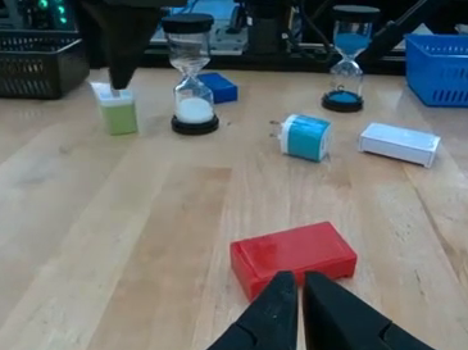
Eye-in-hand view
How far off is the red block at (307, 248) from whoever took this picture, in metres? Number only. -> 0.227
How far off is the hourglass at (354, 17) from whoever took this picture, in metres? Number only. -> 0.398
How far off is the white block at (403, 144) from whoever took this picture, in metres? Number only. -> 0.338
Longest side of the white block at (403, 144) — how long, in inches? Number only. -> 2.4
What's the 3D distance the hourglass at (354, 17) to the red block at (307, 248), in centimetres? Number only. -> 27.7
